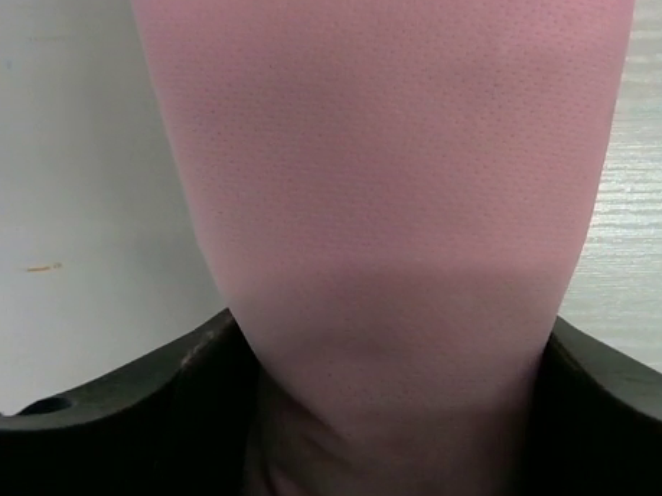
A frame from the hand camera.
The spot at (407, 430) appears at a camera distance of 10.3 centimeters.
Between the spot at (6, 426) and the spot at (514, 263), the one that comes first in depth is the spot at (6, 426).
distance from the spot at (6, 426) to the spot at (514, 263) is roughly 7.2 centimeters
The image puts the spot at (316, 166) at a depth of 8.6 centimeters.
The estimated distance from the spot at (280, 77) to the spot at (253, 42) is 0.6 centimeters.
